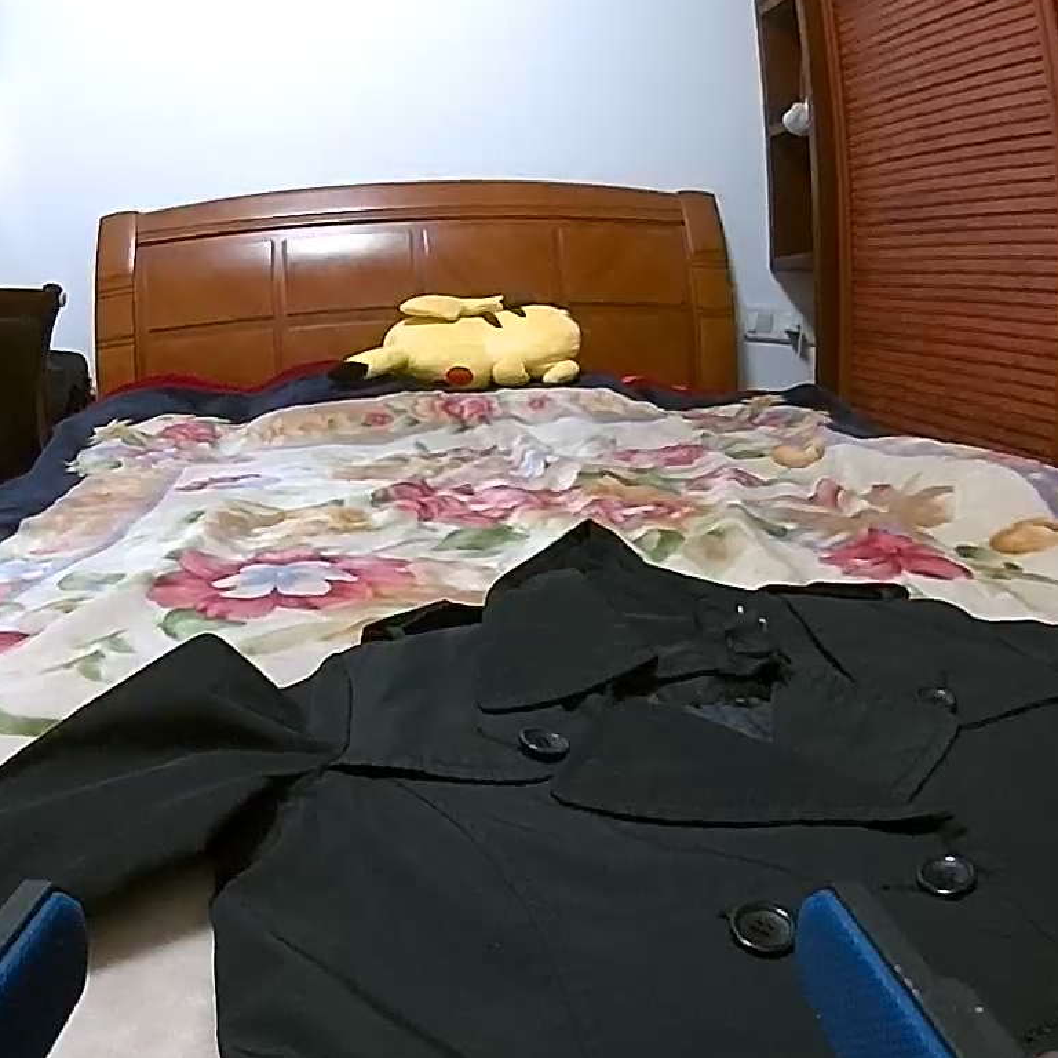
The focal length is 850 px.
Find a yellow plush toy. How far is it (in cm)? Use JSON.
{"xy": [475, 345], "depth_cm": 154.8}
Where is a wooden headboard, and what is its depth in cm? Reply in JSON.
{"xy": [420, 283], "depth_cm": 168.6}
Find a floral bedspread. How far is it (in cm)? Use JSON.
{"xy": [324, 503], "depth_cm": 90.6}
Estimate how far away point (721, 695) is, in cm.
42.1
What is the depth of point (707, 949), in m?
0.24
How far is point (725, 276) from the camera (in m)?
1.74
